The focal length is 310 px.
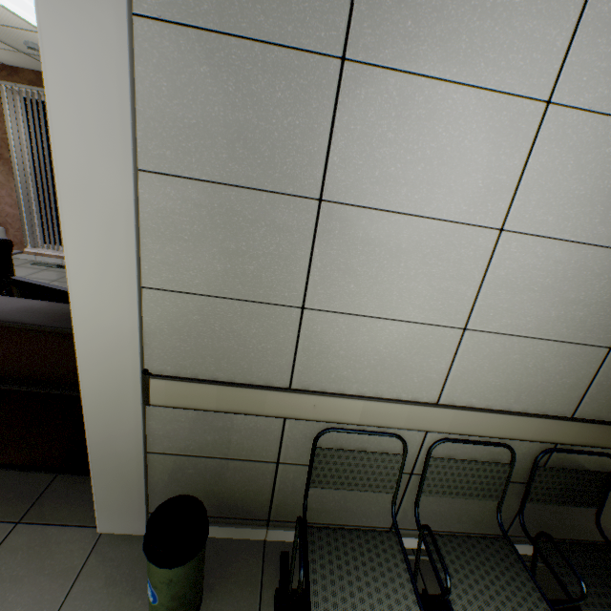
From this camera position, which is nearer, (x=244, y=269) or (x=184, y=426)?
(x=244, y=269)

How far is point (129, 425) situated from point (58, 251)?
634 cm

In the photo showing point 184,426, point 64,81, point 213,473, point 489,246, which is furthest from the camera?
point 213,473

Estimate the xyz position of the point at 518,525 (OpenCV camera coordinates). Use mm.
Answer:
(1449, 1494, 2074)

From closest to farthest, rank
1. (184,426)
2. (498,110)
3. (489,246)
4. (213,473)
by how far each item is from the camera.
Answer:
(498,110)
(489,246)
(184,426)
(213,473)

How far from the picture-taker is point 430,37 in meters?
1.09

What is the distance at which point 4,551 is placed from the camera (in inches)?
67.5

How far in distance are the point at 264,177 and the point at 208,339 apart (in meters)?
0.79

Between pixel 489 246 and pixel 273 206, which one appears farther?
pixel 489 246

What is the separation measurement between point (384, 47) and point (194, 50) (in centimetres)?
68

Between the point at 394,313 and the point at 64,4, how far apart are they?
1.66 meters

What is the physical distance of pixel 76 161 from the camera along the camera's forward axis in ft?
3.79

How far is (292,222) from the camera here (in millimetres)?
1300

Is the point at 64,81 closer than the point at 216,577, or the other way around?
the point at 64,81

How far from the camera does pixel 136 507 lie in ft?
5.95

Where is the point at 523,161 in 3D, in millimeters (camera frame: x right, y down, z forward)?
(895, -590, 1254)

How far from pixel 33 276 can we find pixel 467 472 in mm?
6938

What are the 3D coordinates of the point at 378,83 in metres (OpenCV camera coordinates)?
(0.27, -0.82, 1.13)

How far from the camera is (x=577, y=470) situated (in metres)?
1.83

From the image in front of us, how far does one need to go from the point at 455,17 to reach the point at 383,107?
359mm

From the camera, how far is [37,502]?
1.98 metres

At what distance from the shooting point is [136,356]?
146 centimetres

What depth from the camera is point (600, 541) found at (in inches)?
85.7
